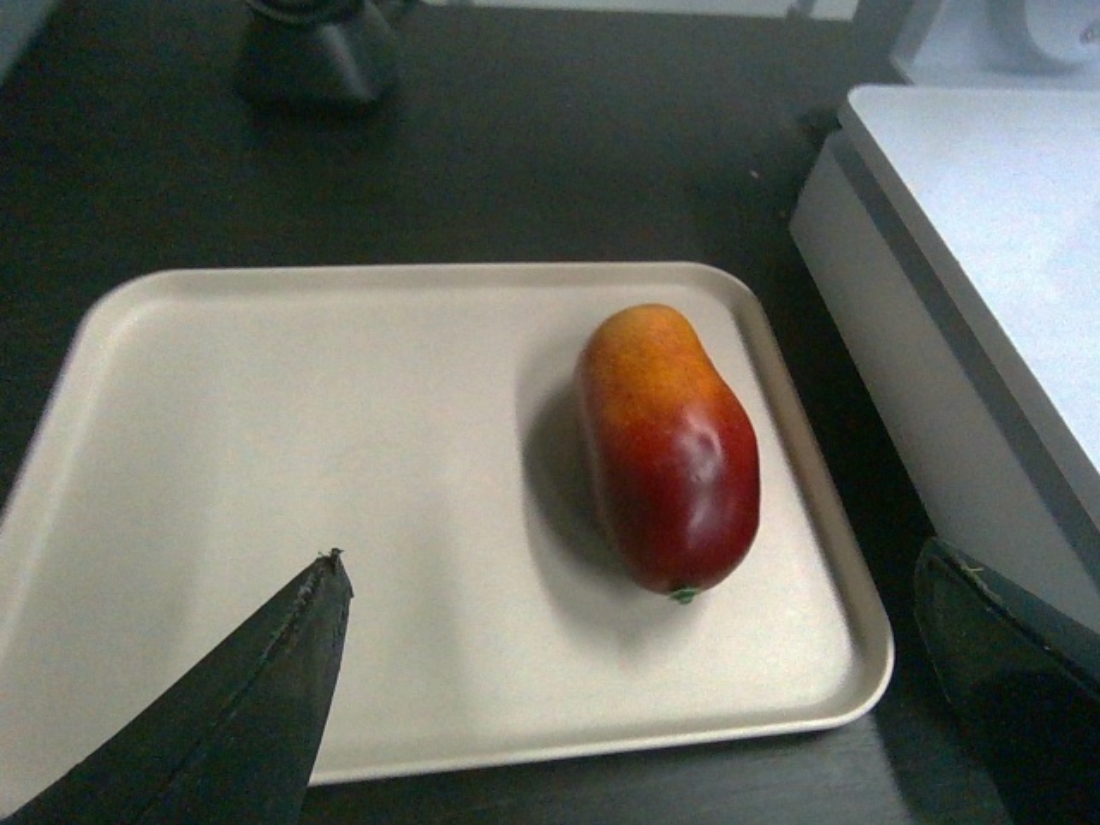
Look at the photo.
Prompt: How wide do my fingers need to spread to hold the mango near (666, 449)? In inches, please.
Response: 2.2 inches.

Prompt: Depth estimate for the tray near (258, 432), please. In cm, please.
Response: 27.8 centimetres.

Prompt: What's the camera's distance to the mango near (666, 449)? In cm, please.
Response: 22.1 centimetres.

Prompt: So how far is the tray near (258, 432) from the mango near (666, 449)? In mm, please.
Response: 166 millimetres.

